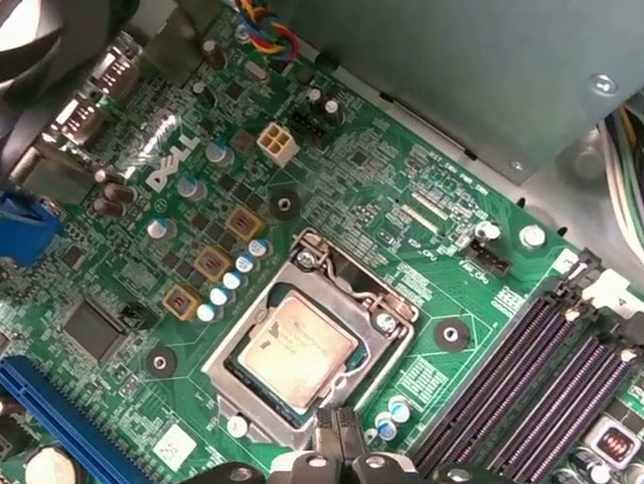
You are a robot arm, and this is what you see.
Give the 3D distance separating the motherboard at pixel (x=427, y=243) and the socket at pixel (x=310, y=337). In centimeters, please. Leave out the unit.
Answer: 5.2
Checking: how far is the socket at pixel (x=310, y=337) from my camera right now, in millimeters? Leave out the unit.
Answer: 162
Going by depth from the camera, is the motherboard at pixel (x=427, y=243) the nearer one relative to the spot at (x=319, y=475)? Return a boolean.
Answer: False
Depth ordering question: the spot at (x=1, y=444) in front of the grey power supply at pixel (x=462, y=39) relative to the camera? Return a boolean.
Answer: False
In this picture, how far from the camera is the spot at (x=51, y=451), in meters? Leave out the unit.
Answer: 0.166
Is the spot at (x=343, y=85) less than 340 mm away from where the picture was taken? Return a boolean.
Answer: True
